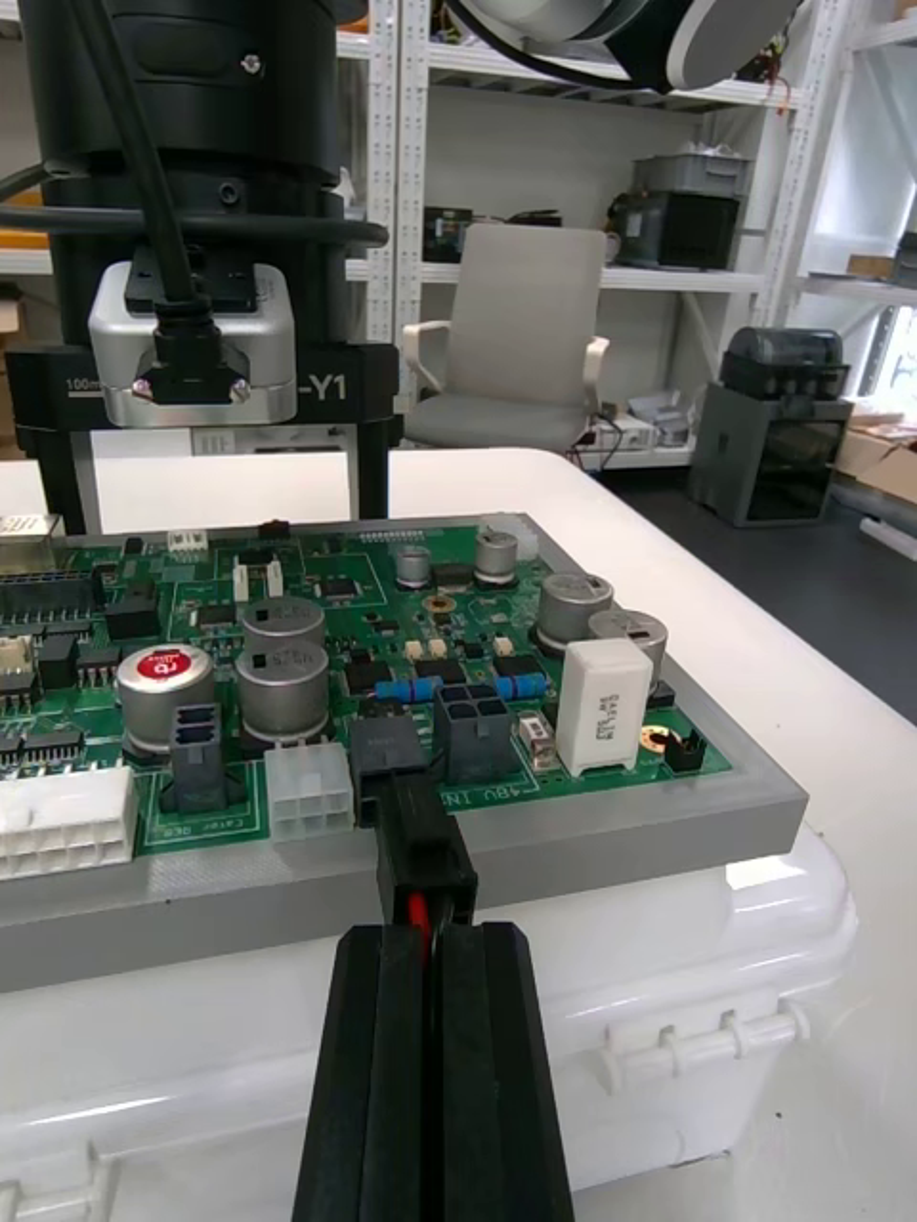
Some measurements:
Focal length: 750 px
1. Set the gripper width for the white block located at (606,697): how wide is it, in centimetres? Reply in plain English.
The real width of the white block located at (606,697) is roughly 1.6 centimetres.
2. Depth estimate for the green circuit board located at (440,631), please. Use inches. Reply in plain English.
Relative to the camera, the green circuit board located at (440,631) sits at a depth of 7.7 inches.
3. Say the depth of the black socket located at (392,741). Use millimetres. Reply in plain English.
The black socket located at (392,741) has a depth from the camera of 135 millimetres.
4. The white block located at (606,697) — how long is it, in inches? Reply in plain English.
Physically, the white block located at (606,697) is about 1.0 inches in length.
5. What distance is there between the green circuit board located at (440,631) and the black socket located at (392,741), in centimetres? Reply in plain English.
Going straight from the green circuit board located at (440,631) to the black socket located at (392,741) covers 6.5 centimetres.
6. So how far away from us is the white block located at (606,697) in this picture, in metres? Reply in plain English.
Looking through the camera, the white block located at (606,697) is about 0.139 metres away.
